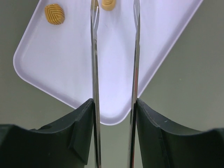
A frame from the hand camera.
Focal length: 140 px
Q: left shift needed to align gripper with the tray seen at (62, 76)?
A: Yes.
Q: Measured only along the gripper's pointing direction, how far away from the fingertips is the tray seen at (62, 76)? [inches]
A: ~3.4 in.
